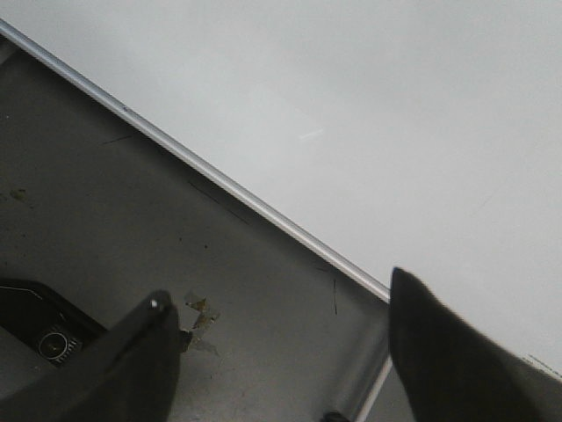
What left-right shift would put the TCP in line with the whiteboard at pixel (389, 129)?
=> 9.2 centimeters right
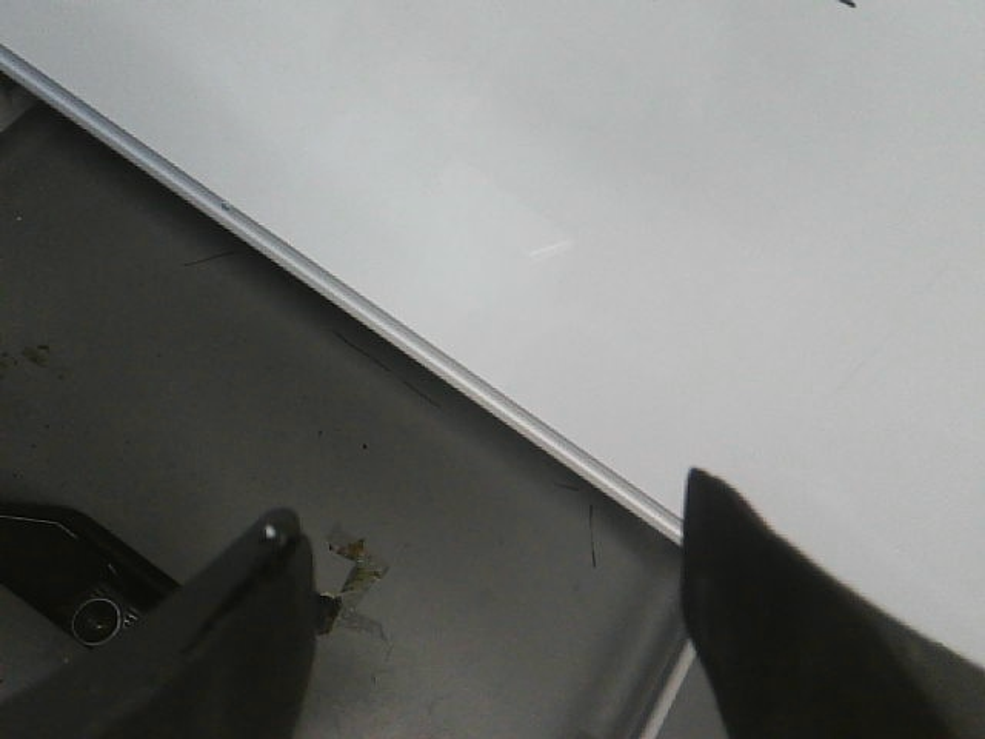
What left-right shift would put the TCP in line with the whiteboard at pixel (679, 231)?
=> 9.0 centimeters right
